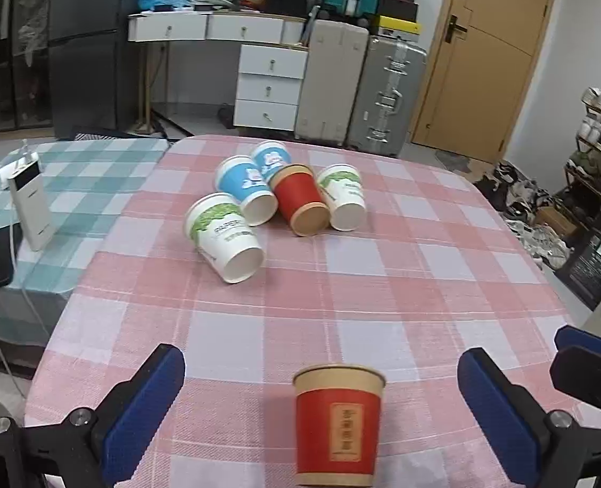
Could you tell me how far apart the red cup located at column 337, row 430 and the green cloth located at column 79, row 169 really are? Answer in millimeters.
825
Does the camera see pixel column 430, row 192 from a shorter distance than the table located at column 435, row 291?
no
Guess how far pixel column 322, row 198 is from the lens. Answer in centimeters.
44
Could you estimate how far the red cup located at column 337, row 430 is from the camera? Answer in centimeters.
19
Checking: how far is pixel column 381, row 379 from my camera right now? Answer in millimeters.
221
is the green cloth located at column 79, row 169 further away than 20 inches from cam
yes
